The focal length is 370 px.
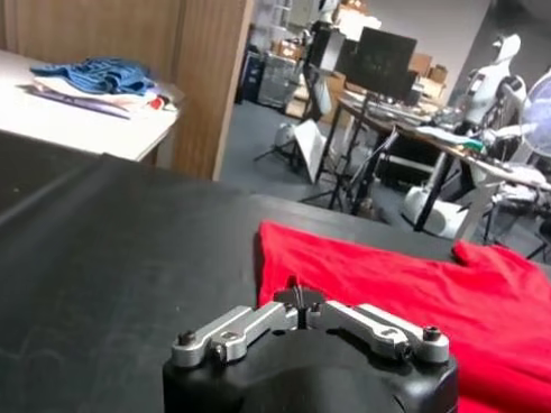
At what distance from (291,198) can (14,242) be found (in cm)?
251.4

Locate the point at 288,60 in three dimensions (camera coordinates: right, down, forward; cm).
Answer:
(21.3, -229.2, 577.3)

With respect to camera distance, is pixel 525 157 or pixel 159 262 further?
pixel 525 157

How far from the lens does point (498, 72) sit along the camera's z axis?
100.34 inches

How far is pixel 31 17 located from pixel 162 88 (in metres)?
0.51

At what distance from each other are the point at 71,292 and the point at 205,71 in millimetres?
873

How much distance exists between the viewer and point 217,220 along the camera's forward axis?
0.47 m

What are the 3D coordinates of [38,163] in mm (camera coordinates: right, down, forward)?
(-308, -56, 483)

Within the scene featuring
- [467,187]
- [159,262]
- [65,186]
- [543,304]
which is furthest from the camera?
[467,187]

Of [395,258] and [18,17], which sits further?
[18,17]

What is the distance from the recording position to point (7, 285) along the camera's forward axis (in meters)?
0.29

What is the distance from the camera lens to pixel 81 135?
0.63 m

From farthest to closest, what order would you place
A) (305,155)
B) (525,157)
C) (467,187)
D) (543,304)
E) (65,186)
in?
(305,155) > (467,187) > (525,157) > (543,304) > (65,186)

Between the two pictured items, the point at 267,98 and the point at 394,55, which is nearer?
the point at 394,55

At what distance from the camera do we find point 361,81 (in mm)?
2148

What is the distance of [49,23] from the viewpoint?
1.14 meters

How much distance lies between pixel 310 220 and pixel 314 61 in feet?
8.77

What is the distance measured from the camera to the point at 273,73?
589.5cm

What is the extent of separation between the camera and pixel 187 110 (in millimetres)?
1139

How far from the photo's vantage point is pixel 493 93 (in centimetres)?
258.4

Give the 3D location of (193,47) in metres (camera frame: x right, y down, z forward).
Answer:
(-0.254, -0.491, 1.146)

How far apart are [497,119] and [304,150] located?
150.5 cm

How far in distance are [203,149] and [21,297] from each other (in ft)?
2.64
